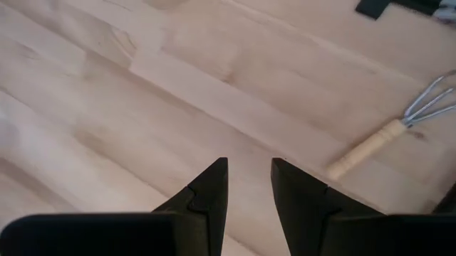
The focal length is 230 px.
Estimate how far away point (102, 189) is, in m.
0.367
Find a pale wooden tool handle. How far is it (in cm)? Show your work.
Position in the image: (395, 128)
Edge pixels: (329, 175), (402, 123)
Span in pixels = √((402 − 329)² + (175 − 123)²) = 90 px
Real span ≈ 9.2 cm
Depth = focal length × real span / span in pixels = 230 × 9.2 / 90 = 23.5 cm
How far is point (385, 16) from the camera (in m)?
0.244
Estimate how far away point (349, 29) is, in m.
0.254
